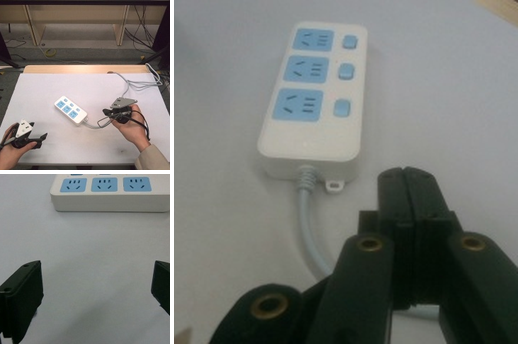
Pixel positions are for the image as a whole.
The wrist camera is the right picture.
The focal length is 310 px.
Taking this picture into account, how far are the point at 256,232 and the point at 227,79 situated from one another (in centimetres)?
15.9

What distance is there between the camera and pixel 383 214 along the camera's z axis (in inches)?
3.37

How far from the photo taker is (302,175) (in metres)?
0.216

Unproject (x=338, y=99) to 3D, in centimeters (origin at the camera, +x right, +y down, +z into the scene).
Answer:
(-0.5, -5.6, 24.4)

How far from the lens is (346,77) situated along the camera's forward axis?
25.7 cm

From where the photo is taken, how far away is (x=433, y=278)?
8.0cm

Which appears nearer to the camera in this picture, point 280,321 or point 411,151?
point 280,321

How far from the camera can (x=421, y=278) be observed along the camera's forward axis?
80 mm

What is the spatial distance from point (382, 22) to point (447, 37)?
0.250 ft

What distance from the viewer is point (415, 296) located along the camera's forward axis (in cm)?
8.0

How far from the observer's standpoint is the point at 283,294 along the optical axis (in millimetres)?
62

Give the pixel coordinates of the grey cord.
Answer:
(305, 231)

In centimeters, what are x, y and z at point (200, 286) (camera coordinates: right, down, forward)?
(-8.7, 6.9, 19.6)

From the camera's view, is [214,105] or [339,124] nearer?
[339,124]

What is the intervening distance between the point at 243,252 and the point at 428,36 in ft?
0.959

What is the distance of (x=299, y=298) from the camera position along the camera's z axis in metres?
0.061

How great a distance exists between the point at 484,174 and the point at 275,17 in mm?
281

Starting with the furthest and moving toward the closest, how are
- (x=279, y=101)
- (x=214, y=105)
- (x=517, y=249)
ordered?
1. (x=214, y=105)
2. (x=279, y=101)
3. (x=517, y=249)
